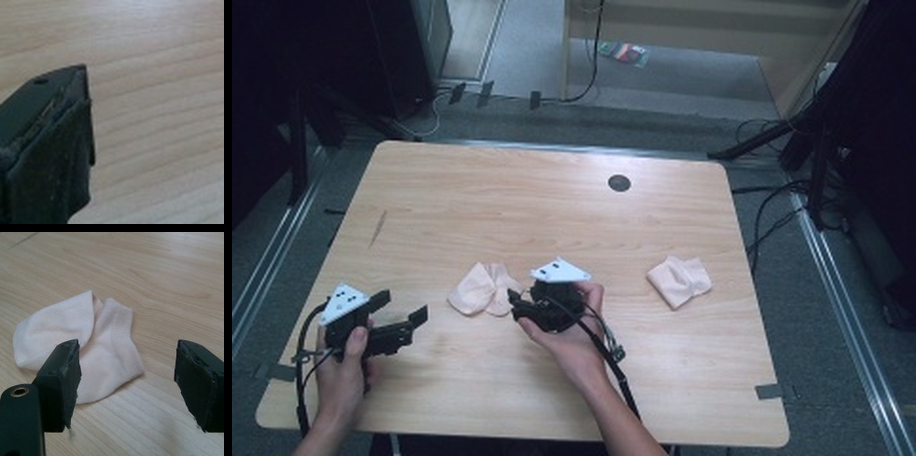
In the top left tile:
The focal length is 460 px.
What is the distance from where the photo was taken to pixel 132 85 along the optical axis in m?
0.161

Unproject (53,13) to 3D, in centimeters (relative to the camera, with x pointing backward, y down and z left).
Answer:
(-18.1, -3.7, 2.1)

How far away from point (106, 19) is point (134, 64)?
0.081 ft

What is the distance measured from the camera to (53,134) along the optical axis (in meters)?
0.082

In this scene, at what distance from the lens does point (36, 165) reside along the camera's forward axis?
7.6 cm

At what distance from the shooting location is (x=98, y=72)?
0.538 feet

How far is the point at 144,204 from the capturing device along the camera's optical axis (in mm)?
135

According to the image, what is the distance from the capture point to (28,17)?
0.588ft

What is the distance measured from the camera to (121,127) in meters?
0.151

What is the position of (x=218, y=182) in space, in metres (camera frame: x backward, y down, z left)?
(-0.139, 0.022, -0.033)

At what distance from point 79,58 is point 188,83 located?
0.040 meters

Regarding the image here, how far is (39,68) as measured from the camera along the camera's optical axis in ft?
0.541

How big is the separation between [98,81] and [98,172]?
0.115 ft

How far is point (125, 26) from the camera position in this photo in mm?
178

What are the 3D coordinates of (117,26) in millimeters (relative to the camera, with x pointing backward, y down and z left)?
(-178, -33, -2)
